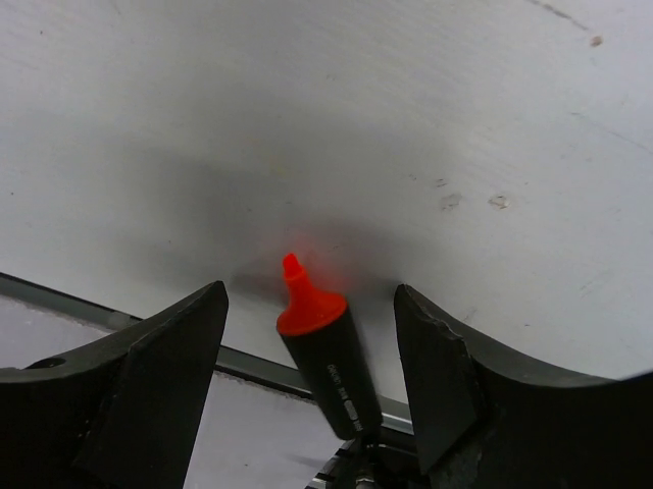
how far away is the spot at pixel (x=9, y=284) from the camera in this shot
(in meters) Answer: About 0.164 m.
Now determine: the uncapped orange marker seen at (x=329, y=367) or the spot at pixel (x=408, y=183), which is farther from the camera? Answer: I'd go with the uncapped orange marker seen at (x=329, y=367).
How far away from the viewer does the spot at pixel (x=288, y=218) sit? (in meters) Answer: Looks like 0.137 m.
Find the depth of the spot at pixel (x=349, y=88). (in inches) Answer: I'd say 4.4 in.
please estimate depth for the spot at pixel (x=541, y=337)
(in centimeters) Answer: It's about 15.9 cm away.
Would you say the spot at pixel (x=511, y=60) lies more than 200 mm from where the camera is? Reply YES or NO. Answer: NO
